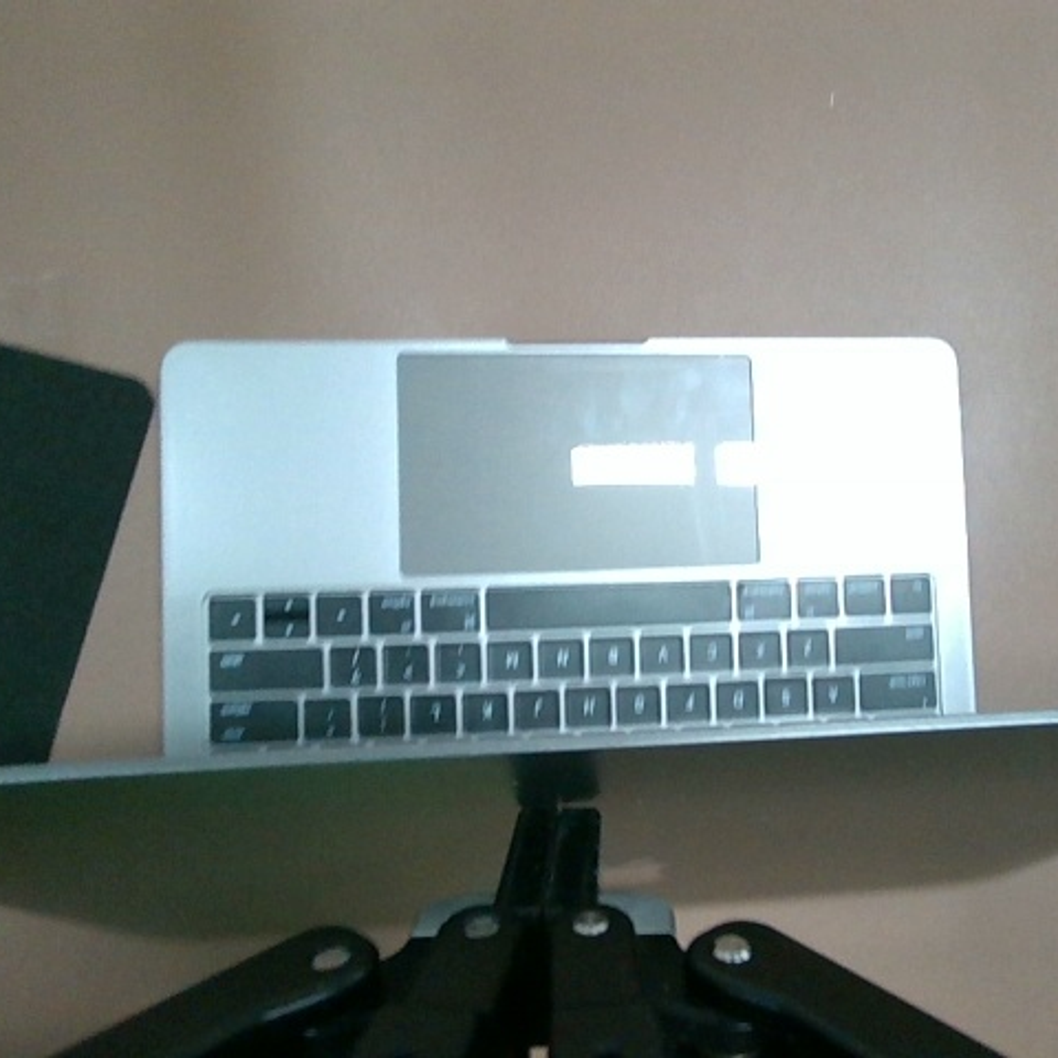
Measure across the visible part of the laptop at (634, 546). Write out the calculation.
True span ~ 30.1 cm
Edges: (165, 551), (967, 543)
Span in the image = sqrt((967 - 165)**2 + (551 - 543)**2) = 802 px
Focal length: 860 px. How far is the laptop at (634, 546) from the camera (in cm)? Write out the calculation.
Distance = focal length * true span / span in the image = 860 * 30.1 / 802 = 32.3 cm
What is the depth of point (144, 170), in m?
0.32
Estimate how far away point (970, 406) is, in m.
0.34
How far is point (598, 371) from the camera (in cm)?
32.5
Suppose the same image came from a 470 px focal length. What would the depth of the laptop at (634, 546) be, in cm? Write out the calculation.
Distance = focal length * true span / span in the image = 470 * 30.1 / 802 = 17.6 cm
